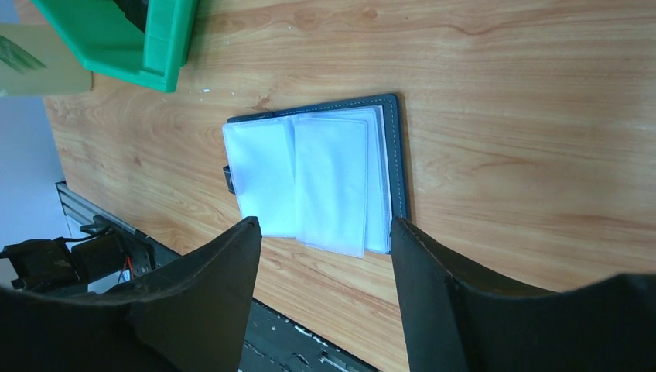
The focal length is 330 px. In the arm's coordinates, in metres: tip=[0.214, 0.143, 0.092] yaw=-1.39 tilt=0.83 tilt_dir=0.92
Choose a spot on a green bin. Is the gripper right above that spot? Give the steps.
Green bin: pixel (135, 57)
Where the gripper would land: (387, 184)
Gap right in the picture: about -0.216 m
Gap up in the picture: about 0.083 m
Picture right, in the arm's axes = (cos(yaw), sin(yaw)) = (cos(-1.39), sin(-1.39)) = (0.180, -0.984)
Picture up, in the arm's axes = (-sin(yaw), cos(yaw)) = (0.984, 0.180)
Move = gap right * picture right + gap up * picture up = -0.216 * (0.180, -0.984) + 0.083 * (0.984, 0.180) = (0.043, 0.227) m
Goal = tip + move = (0.214, 0.143) + (0.043, 0.227) = (0.257, 0.370) m
Length of the move = sqrt(0.043^2 + 0.227^2) = 0.231 m
Lined up (within 0.02 m)? 0.231 >= 0.02, so no
